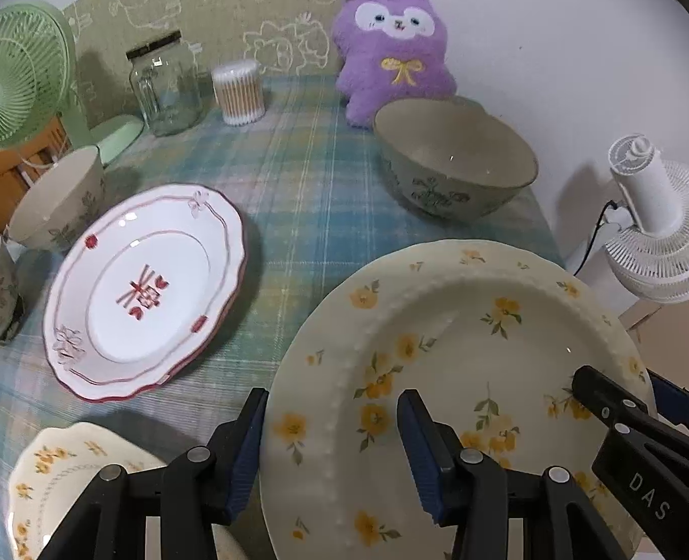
depth at point 552,380 (cm) ... 12.9
depth at point 441,92 (cm) ... 28.7
depth at point 172,530 (cm) ... 3.9
